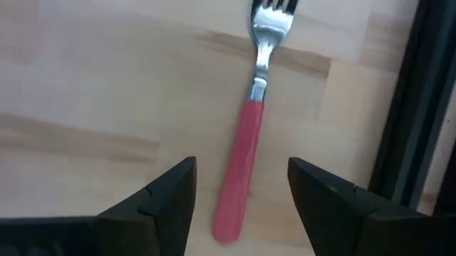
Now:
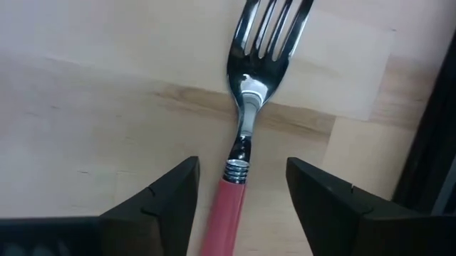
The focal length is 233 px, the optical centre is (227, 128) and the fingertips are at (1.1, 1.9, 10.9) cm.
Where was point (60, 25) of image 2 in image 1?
out of view
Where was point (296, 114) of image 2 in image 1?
[300, 56]
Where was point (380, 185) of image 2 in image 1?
[369, 133]
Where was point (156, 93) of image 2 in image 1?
[198, 37]
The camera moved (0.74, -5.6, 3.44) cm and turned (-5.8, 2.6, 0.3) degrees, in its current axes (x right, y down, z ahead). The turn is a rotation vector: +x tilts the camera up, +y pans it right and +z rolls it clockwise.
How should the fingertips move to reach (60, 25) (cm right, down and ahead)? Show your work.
In image 1: out of view, so can't triangulate
Depth ≈ 9.2 cm
Right of the camera = (x − centre x) × depth ÷ focal length = (60 − 227) × 9.2 ÷ 233 = -6.6 cm
Down from the camera = (y − centre y) × depth ÷ focal length = (25 − 128) × 9.2 ÷ 233 = -4.1 cm
From the fingertips = (right, down, depth) − fingertips = (-6.6, -4.1, 9.2) − (1.1, 1.9, 10.9) = (-7.7, -6.0, -1.7) cm
Is that point where the fingertips would close? no
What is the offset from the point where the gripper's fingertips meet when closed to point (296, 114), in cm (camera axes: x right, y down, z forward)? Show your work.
In image 1: (300, 56)
Lens distortion: small
With the camera's turn undone = (300, 56) rotated by (5.8, -2.6, -0.3) degrees = (291, 30)
Disparity in y = 30 − 114 = -84 px
Pixels from centre = 30 − 128 = -98 px
Depth = (focal length × move down − pixels from centre × move ahead) ÷ disparity = (233 × (-5.6) − (-98) × 3.44) ÷ (-84) = (-1304.8 − (-337.12)) ÷ (-84) = -967.68 ÷ (-84) = 11.5 cm
Right of the camera = (x − centre x) × depth ÷ focal length = (296 − 227) × 11.5 ÷ 233 = 3.4 cm
Down from the camera = (y − centre y) × depth ÷ focal length = (114 − 128) × 11.5 ÷ 233 = -0.7 cm
From the fingertips = (right, down, depth) − fingertips = (3.4, -0.7, 11.5) − (1.1, 1.9, 10.9) = (2.3, -2.6, 0.6) cm
Is that point where the fingertips would close? no
